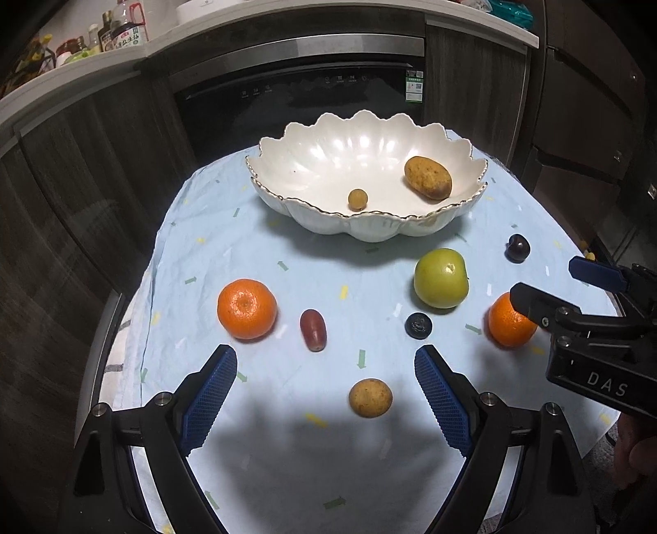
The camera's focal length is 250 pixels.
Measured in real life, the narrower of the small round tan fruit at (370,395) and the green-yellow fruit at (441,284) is the small round tan fruit.
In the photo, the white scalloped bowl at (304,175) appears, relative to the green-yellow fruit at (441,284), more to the left.
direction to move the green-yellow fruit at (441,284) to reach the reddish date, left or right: left
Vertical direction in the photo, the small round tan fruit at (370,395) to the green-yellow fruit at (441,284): up.
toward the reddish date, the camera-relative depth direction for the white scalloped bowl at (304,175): closer
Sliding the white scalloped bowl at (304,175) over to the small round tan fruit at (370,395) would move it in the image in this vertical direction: down.
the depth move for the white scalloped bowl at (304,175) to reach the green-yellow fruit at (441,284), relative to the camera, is closer
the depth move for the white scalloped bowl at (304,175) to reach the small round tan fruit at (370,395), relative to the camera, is closer
